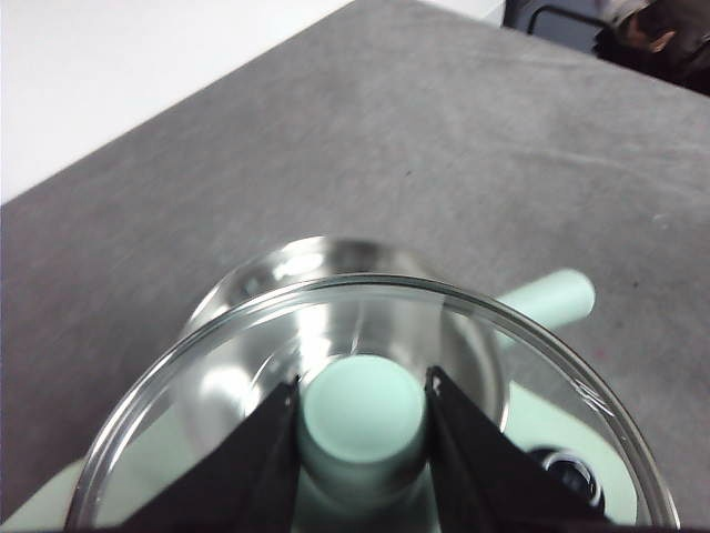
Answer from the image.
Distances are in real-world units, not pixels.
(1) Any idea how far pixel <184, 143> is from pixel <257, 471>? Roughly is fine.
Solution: Around 53 centimeters, point to point.
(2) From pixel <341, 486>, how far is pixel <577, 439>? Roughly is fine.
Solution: It's about 25 centimeters.
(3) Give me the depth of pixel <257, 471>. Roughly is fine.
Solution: The depth is 8 centimeters.
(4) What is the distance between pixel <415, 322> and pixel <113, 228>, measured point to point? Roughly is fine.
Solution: About 39 centimeters apart.
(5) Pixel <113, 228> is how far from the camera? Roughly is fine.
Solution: Approximately 47 centimeters.
